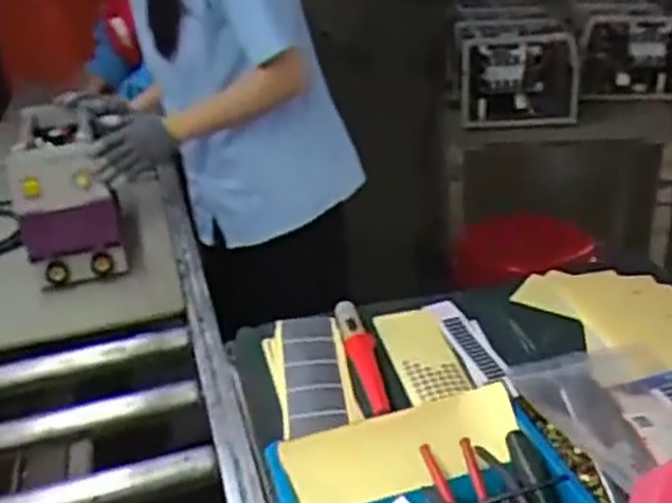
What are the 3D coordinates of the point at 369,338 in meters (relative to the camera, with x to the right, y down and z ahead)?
(0.046, 0.119, 1.079)

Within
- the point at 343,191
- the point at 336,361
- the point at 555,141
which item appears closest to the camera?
the point at 336,361

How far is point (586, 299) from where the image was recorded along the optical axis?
1211 mm

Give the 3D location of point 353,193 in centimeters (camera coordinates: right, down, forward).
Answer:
(3.7, -11.9, 163.1)

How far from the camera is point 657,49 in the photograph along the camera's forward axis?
7.531ft

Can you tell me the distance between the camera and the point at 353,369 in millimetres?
1053

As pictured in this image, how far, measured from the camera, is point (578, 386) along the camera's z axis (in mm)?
897

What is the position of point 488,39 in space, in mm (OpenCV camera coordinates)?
(402, -560, 2071)

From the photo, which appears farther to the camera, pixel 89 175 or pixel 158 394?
pixel 89 175

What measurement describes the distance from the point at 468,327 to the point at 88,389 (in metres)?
0.62

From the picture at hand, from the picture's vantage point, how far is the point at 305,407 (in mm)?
1022

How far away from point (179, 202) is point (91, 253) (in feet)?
0.97

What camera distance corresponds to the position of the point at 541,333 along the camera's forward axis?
1129 mm

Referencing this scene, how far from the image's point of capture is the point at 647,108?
218.4 centimetres

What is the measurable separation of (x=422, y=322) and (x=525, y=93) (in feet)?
3.55

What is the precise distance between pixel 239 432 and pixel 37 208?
54.7 cm

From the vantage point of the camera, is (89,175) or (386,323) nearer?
(386,323)

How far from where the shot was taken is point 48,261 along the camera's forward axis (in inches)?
53.11

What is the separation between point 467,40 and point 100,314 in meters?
1.29

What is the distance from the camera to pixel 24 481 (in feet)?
4.44

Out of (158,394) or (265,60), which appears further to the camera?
(265,60)

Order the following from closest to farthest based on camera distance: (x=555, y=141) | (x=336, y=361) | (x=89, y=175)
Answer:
(x=336, y=361) < (x=89, y=175) < (x=555, y=141)

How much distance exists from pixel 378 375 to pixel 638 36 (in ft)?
5.41
